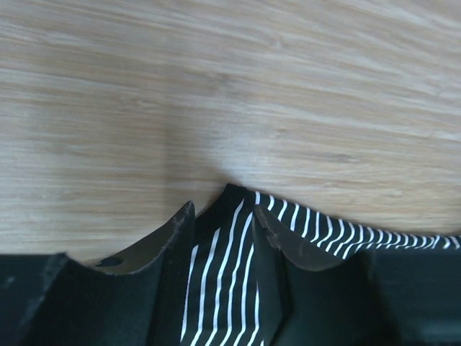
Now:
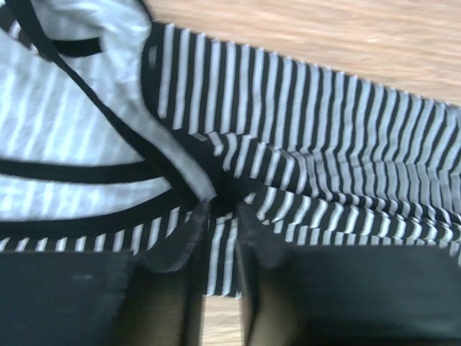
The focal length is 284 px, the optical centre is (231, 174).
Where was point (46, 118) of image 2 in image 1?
out of view
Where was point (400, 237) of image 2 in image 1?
out of view
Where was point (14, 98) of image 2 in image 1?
out of view
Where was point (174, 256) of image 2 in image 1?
on the gripper
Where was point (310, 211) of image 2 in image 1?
out of view
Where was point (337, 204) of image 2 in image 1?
out of view
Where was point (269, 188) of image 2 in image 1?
out of view
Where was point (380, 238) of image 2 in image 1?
out of view
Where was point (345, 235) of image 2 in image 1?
out of view
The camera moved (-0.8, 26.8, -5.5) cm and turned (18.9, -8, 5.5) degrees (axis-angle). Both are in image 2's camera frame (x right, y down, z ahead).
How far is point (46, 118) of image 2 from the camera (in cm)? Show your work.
Same point in image 1: out of view, so can't triangulate
Depth by eye: about 16.4 cm
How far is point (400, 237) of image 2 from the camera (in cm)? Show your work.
Same point in image 1: out of view, so can't triangulate
Depth by eye: about 19.5 cm
